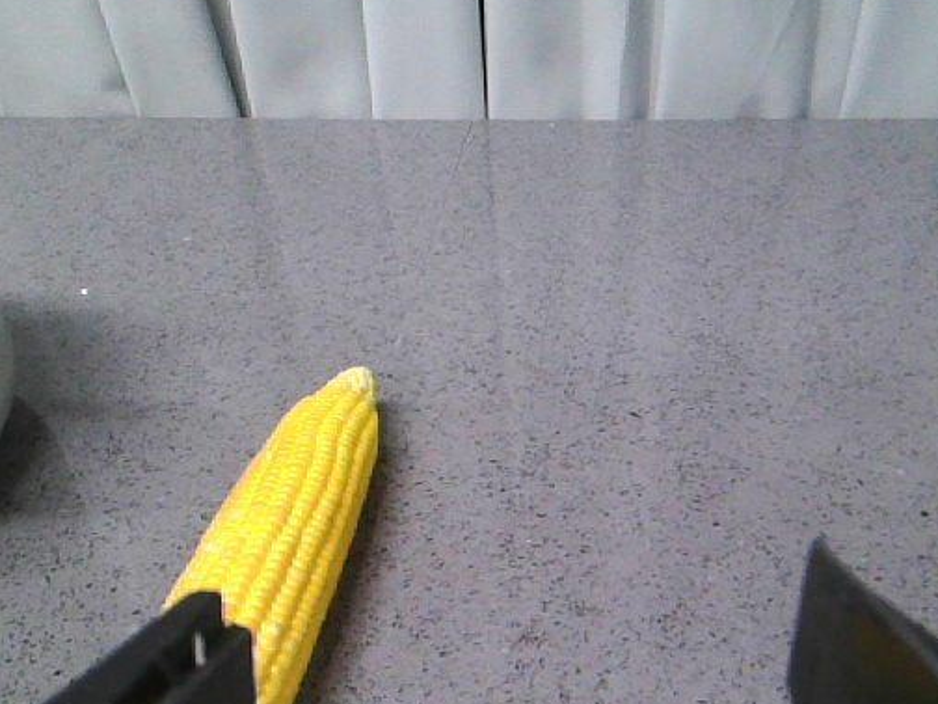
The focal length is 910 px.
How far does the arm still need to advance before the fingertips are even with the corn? 6.8 inches.
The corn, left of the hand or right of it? Left.
